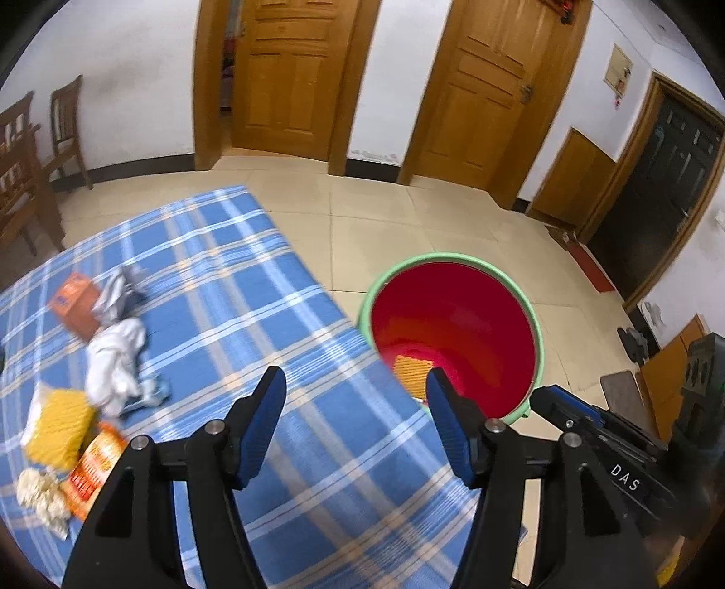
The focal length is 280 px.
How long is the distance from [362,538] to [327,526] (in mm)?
25

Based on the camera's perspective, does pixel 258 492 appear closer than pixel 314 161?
Yes

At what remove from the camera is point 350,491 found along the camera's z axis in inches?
6.19

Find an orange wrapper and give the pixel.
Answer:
(93, 467)

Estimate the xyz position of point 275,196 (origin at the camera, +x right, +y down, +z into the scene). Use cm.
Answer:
(-44.5, -55.1, 136.9)

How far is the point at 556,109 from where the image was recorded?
3.988 ft

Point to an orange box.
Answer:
(75, 308)

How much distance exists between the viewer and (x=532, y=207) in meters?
1.883

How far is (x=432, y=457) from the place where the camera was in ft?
0.594

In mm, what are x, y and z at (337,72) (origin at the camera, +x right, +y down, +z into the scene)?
(-129, -1364, 1257)

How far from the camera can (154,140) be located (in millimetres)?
1210

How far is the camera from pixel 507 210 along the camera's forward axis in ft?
6.283

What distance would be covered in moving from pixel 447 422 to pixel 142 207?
173.6cm

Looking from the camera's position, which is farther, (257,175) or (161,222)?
(257,175)

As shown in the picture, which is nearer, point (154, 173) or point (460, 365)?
point (460, 365)

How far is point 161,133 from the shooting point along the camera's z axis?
47.03 inches

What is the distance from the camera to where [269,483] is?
0.495ft

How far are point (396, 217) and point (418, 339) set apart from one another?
1.051 metres

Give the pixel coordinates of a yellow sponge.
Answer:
(59, 428)

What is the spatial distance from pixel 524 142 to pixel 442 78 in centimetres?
84.2

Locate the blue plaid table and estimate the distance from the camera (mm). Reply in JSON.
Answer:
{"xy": [254, 290], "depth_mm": 254}
